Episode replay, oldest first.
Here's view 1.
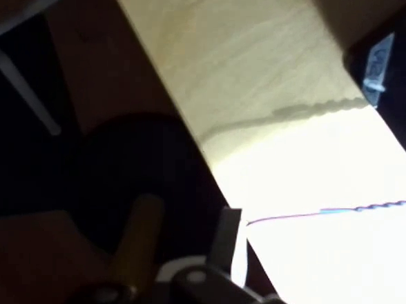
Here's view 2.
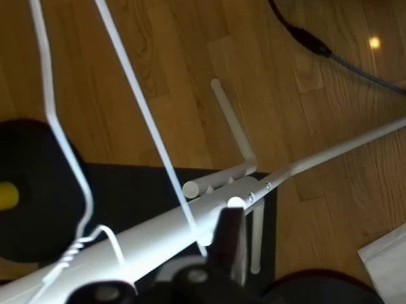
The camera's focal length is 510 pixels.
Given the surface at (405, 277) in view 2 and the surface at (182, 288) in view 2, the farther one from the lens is the surface at (405, 277) in view 2.
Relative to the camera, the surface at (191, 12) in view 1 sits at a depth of 0.20 m.
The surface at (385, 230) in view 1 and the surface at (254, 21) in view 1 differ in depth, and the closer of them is the surface at (254, 21) in view 1.
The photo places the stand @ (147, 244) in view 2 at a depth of 0.40 m.
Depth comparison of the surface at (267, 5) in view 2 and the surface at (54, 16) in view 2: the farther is the surface at (54, 16) in view 2.
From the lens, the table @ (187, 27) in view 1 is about 0.20 m away.
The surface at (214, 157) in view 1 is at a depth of 0.23 m.
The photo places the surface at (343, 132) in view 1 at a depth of 0.22 m.
